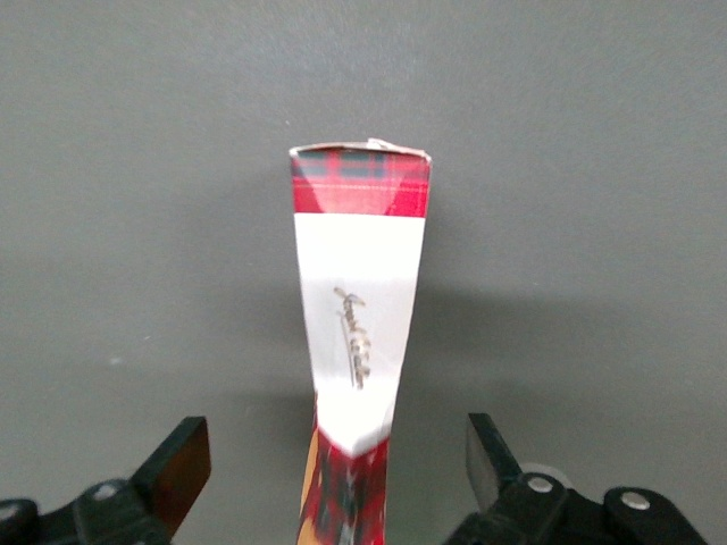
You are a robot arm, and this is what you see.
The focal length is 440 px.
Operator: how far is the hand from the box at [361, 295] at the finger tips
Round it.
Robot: 6 centimetres
